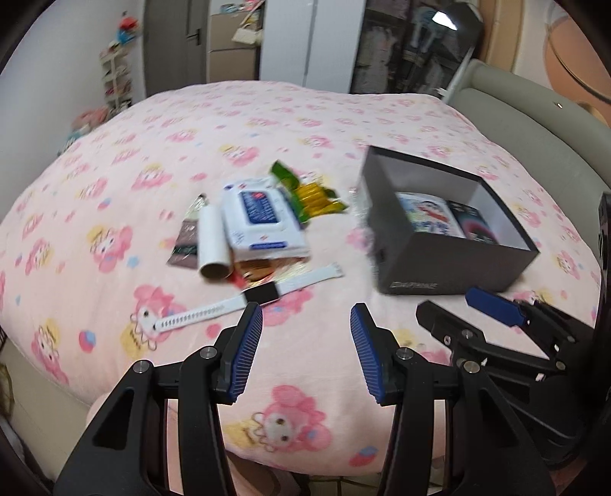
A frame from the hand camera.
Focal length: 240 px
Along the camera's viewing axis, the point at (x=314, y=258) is 31.8 centimetres out.
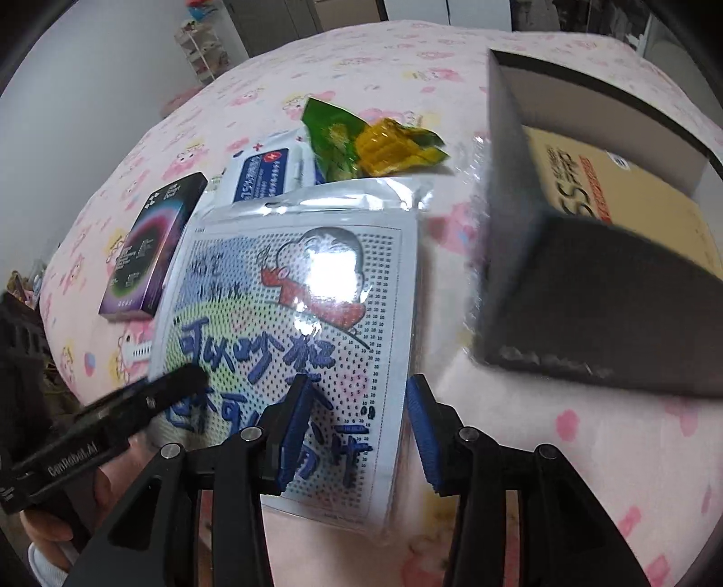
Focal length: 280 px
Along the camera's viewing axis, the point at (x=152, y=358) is 15.7 centimetres out.
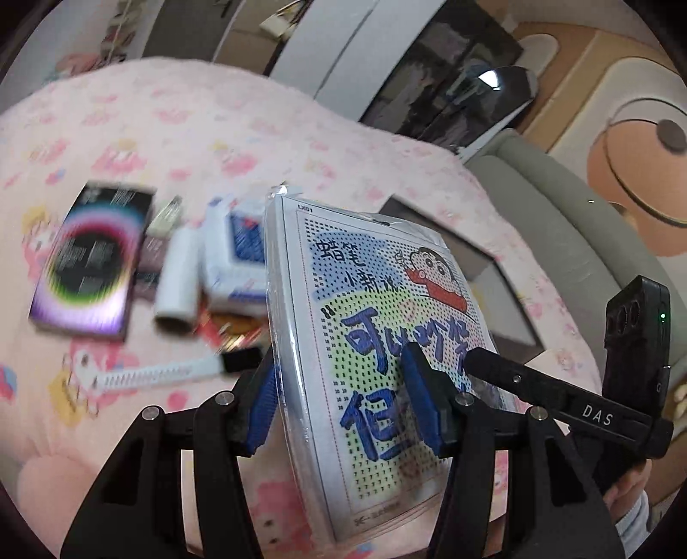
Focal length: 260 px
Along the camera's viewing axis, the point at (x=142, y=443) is 4.7 centimetres out.
